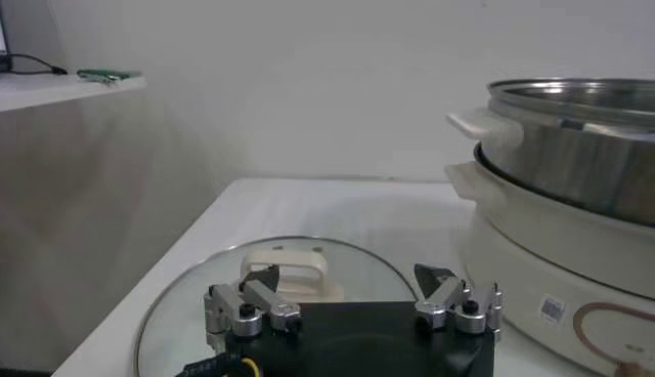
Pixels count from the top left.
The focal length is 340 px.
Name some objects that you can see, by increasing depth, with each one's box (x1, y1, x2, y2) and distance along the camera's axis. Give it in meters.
stainless steel steamer pot: [447, 79, 655, 226], 0.231 m
white electric cooker: [446, 162, 655, 376], 0.263 m
glass pot lid: [133, 237, 417, 377], 0.327 m
green object: [77, 69, 141, 85], 0.475 m

